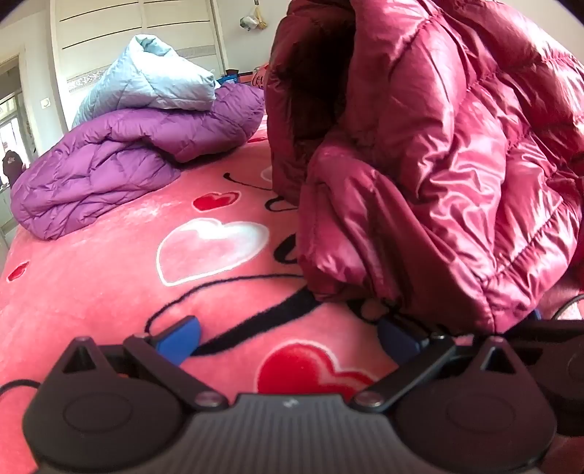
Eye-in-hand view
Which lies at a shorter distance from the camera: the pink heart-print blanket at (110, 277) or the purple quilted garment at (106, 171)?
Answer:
It looks like the pink heart-print blanket is nearer.
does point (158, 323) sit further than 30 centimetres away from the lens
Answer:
nope
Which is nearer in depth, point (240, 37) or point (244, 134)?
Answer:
I'd say point (244, 134).
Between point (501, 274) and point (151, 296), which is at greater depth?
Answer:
It's point (151, 296).
